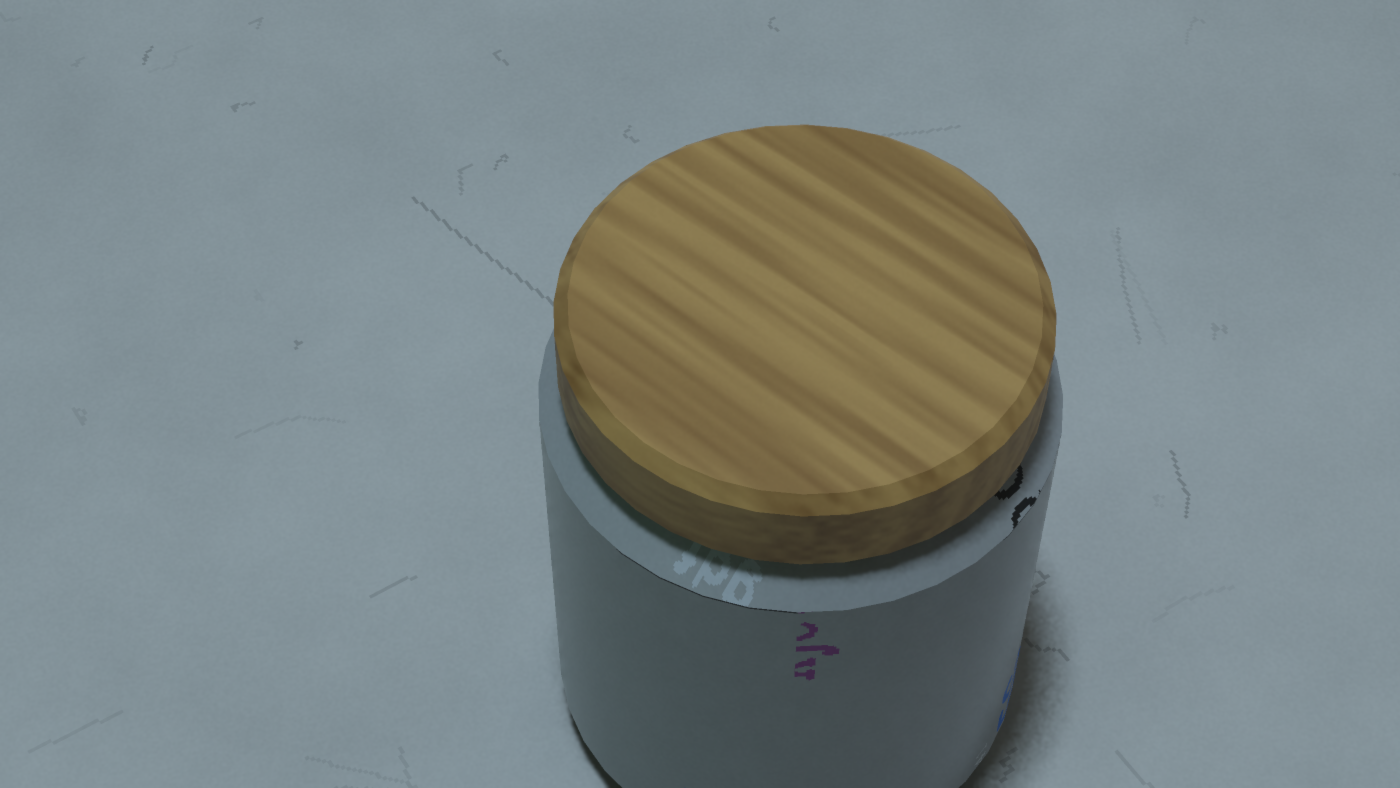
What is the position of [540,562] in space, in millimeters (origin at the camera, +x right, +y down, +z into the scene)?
(-27, 28, 424)

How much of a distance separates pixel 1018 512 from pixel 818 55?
17.9cm

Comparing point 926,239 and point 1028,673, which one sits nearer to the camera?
point 926,239

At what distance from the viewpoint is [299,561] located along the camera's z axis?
424 millimetres

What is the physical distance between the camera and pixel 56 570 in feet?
1.389

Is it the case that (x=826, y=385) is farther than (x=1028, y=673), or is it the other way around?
(x=1028, y=673)

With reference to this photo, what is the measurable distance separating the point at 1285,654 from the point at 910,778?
0.077 m

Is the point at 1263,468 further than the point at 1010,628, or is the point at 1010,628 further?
the point at 1263,468

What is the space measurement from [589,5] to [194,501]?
137 millimetres

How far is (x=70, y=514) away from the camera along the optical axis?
0.430m

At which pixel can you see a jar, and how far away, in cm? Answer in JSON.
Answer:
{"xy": [796, 464], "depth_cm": 32.0}

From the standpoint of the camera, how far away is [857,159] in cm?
35.2

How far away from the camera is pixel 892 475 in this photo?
31.9 cm

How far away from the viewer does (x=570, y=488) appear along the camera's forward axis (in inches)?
13.44

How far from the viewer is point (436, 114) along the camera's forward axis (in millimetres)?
487

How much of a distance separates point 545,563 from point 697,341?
0.335 feet

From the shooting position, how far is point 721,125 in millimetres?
485

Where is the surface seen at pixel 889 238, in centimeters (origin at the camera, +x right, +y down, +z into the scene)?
(2.6, -2.1, 34.3)
